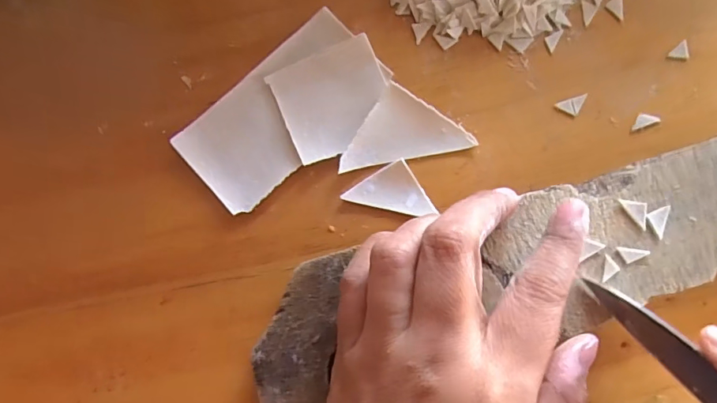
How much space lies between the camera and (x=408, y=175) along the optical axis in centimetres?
22.0

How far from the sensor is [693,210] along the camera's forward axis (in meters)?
0.200

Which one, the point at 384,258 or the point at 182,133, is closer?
the point at 384,258

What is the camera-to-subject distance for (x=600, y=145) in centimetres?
22.1

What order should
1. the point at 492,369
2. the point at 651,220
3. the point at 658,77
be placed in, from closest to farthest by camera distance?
the point at 492,369, the point at 651,220, the point at 658,77

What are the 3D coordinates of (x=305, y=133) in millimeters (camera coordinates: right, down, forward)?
(-25, -32, 226)

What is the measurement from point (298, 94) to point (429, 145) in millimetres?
67

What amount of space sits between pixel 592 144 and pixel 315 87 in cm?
13.1

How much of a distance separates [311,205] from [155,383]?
106 mm

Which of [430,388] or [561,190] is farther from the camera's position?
[561,190]

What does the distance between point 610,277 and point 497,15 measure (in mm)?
128

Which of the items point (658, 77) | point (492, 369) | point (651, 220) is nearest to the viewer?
point (492, 369)

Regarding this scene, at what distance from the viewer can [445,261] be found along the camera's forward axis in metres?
0.160

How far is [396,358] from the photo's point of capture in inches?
6.38

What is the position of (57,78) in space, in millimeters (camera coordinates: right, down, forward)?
(-149, -61, 239)

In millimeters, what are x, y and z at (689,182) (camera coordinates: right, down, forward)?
(138, -8, 202)

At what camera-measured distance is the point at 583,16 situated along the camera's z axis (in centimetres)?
23.0

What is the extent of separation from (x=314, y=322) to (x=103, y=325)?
0.102 metres

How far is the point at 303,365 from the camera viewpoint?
19.8cm

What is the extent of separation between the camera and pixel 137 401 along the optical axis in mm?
215

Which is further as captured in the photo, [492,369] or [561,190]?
[561,190]

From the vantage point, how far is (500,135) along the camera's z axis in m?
0.224

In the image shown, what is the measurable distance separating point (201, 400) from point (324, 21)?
18.3 cm
